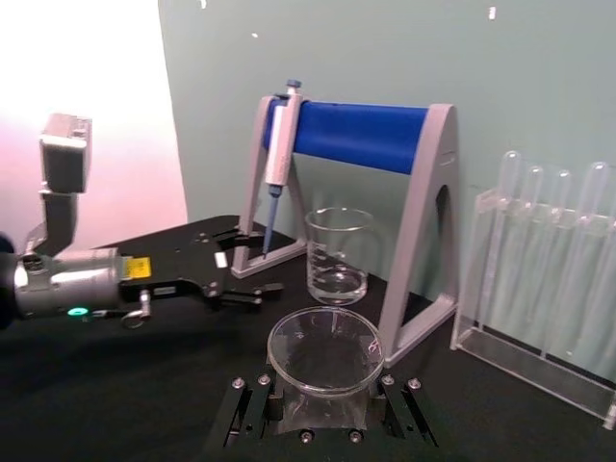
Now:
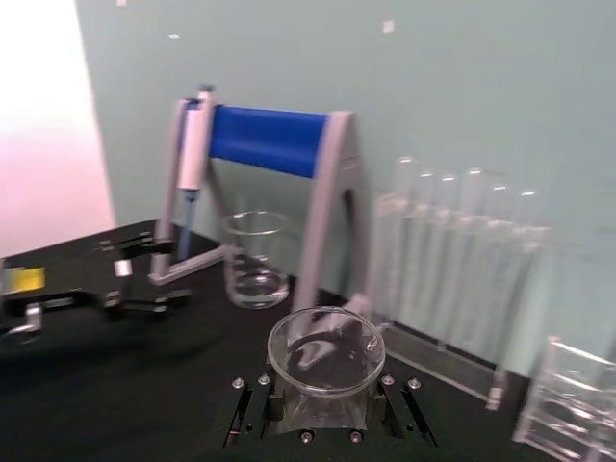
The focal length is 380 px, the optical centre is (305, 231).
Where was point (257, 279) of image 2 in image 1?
[337, 276]
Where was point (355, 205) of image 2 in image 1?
[449, 202]
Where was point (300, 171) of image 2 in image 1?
[395, 167]
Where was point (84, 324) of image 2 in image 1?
[174, 313]
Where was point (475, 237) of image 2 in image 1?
[592, 238]
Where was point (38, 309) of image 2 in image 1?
[147, 296]
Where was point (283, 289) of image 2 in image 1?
[362, 287]
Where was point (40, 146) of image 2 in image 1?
[126, 145]
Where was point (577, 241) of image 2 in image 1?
out of view
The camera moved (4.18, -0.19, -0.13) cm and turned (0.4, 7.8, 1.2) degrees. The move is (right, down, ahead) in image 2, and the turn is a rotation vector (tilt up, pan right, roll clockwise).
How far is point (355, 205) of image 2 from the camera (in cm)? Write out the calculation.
Match in image 1: (449, 202)
Lens distortion: small
With the camera's turn undone = (449, 202) rotated by (-0.4, -7.8, -1.2) degrees = (392, 203)
Shift in x = 392 - 355 = 37 px
Pixels from centre = 392 - 305 = 87 px
Depth = (focal length × move right - pixels from centre × move ahead) / shift = (380 × 4.18 - 87 × (-0.13)) / 37 = (1588.4 - (-11.31)) / 37 = 1599.71 / 37 = 43.2 cm
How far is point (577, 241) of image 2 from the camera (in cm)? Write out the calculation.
Match in image 1: out of view, so can't triangulate
Depth ≈ 34.9 cm
